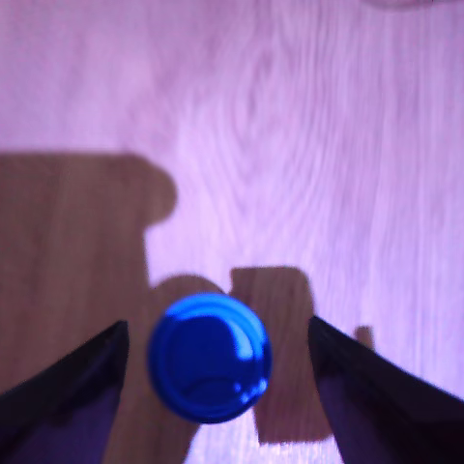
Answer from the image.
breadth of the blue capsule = 3.7 cm
